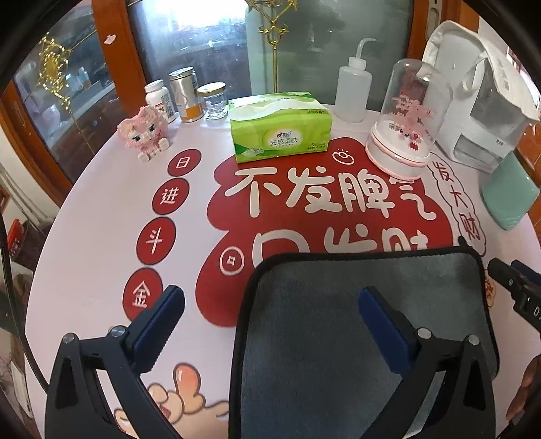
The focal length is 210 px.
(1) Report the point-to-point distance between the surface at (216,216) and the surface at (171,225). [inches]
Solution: 2.2 inches
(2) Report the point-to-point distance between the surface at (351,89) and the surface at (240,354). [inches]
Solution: 16.3 inches
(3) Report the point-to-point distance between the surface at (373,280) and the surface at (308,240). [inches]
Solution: 3.1 inches
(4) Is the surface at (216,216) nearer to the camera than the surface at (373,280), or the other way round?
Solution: the surface at (373,280)
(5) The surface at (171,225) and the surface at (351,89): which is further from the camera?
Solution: the surface at (351,89)
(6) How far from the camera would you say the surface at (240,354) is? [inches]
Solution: 5.7 inches
